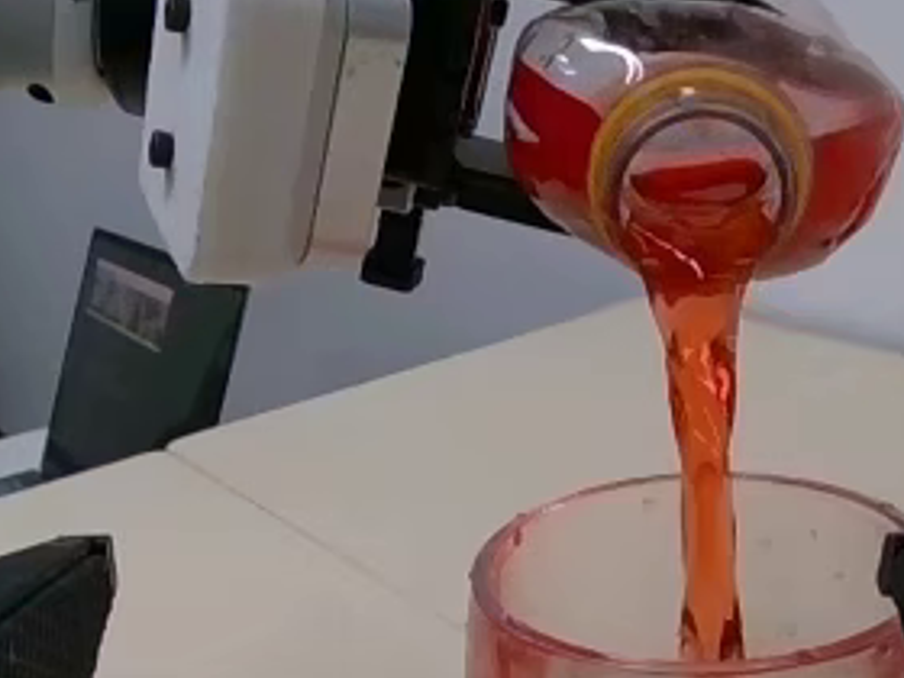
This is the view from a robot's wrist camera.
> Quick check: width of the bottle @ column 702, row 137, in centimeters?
6.0cm or so.
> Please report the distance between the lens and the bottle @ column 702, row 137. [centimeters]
It's about 18.7cm away.
